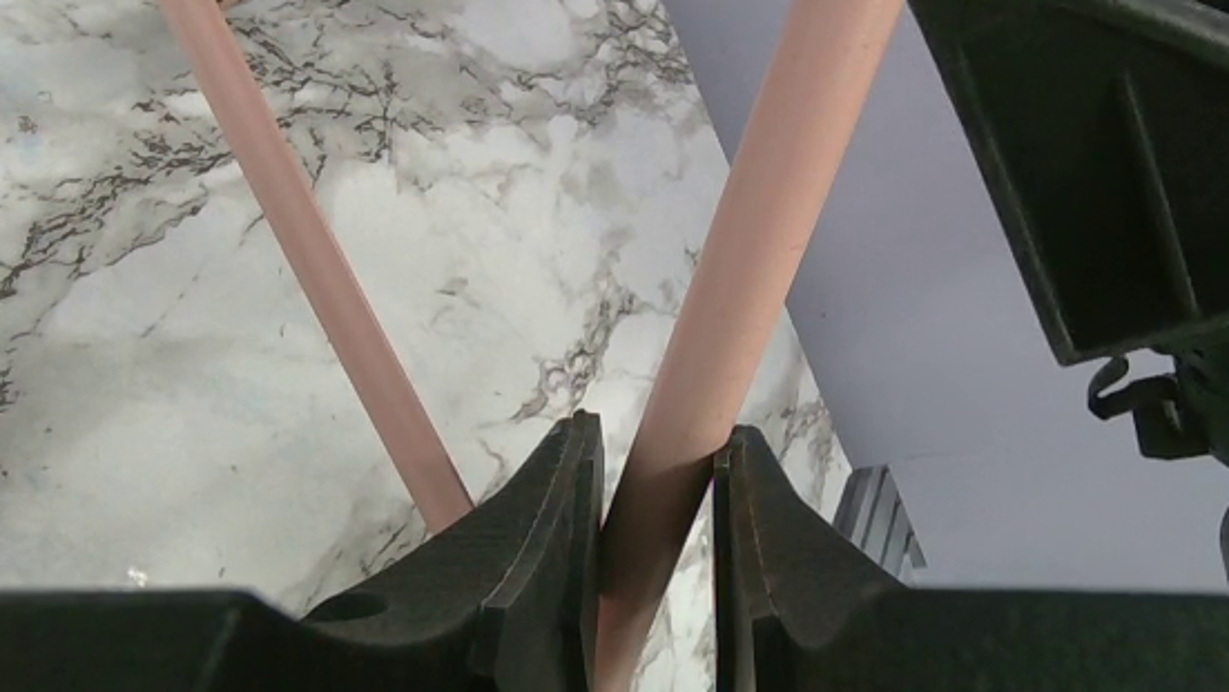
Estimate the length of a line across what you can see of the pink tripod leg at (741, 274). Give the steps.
Physical span ≈ 1.3 cm
Endpoints: (701, 258), (786, 292)
Span in the image = √((786 − 701)² + (292 − 258)²) = 92 px
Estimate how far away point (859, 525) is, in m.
0.573
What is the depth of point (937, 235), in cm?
52.2
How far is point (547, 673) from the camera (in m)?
0.095
